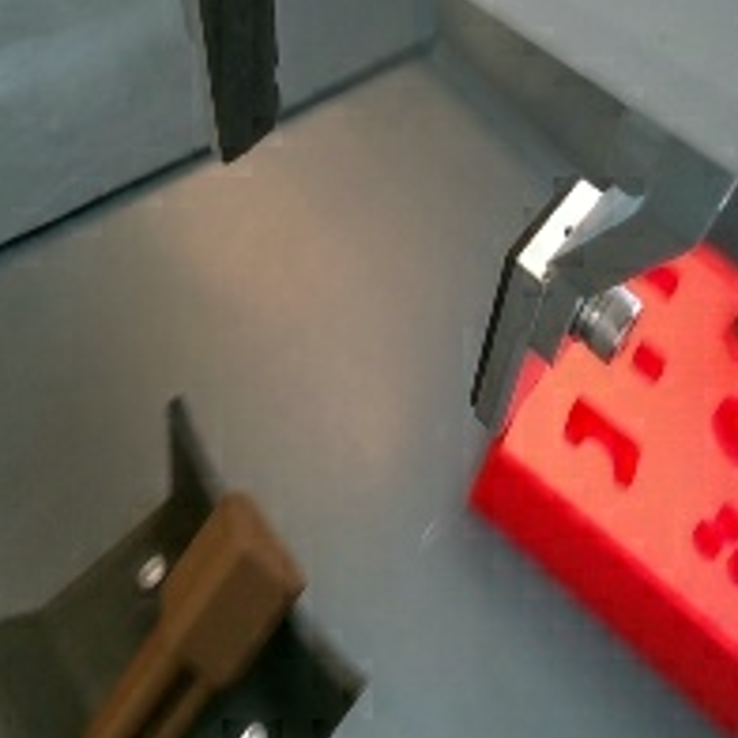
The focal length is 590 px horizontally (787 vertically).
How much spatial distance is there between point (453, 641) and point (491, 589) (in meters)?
0.04

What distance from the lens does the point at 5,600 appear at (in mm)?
264

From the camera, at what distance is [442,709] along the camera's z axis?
29.8cm

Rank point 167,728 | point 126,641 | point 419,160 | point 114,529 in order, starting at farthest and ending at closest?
point 419,160
point 114,529
point 126,641
point 167,728

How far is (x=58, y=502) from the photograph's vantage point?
0.29 meters

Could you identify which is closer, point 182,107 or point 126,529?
point 126,529

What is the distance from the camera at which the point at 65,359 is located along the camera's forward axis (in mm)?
327

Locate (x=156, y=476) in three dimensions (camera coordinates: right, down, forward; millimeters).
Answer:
(-115, 43, 311)

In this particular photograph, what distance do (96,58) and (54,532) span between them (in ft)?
0.77

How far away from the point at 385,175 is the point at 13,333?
28.4 cm

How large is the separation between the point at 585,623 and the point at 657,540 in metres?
0.06

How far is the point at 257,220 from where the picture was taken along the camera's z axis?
0.42 m

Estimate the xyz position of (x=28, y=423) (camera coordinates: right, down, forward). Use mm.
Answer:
(-183, 22, 304)

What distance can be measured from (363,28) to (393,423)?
299 millimetres

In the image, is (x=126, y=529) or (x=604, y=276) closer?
(x=604, y=276)

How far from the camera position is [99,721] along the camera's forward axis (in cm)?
23.0

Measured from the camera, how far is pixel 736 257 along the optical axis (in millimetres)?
487

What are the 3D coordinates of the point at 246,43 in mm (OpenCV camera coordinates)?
(-30, -60, 142)

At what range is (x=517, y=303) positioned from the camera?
4.52 inches

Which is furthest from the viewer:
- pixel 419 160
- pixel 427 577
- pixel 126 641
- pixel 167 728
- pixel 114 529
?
pixel 419 160

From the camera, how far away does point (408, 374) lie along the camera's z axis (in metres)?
0.39

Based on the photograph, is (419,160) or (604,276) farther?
(419,160)

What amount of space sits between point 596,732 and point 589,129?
372 mm
